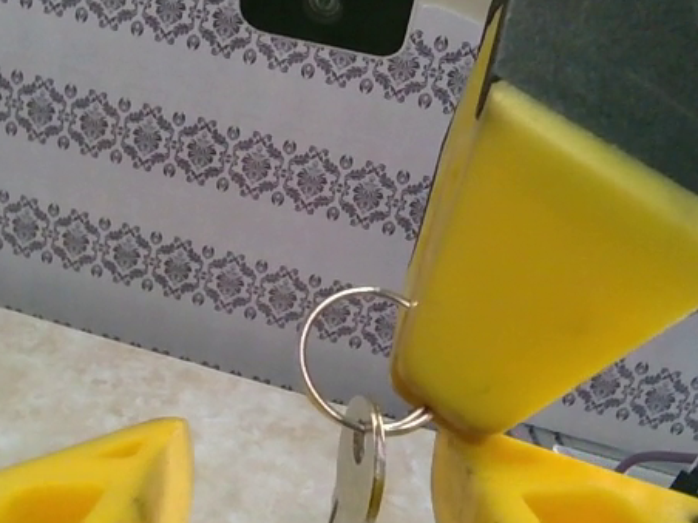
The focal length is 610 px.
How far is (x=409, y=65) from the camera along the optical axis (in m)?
0.590

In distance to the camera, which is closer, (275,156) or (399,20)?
(399,20)

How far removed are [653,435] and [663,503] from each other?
0.703 m

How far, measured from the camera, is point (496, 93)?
7.0cm

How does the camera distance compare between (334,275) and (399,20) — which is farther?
(334,275)

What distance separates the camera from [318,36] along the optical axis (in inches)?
5.77

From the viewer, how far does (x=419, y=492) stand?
525 millimetres

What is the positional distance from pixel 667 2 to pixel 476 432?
0.062m

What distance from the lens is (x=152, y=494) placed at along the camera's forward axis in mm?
82

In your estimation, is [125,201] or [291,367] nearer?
[125,201]

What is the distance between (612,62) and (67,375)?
55.9 centimetres

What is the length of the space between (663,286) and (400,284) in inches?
23.12

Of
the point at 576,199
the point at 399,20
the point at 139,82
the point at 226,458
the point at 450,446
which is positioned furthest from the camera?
the point at 139,82

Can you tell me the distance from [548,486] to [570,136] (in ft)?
0.134

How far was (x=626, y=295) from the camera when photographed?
0.221ft

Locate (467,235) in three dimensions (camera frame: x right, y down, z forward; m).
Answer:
(0.014, -0.003, 0.072)

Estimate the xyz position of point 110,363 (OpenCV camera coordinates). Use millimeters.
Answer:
(-230, 98, 576)

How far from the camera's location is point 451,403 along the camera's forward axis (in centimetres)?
7.7

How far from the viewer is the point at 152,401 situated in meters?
0.538

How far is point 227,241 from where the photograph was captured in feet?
2.125

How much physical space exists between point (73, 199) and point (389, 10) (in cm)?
59.2

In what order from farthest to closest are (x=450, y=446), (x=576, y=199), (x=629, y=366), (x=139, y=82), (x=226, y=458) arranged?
(x=629, y=366), (x=139, y=82), (x=226, y=458), (x=450, y=446), (x=576, y=199)

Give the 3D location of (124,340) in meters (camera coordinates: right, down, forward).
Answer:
(-0.257, 0.090, 0.683)
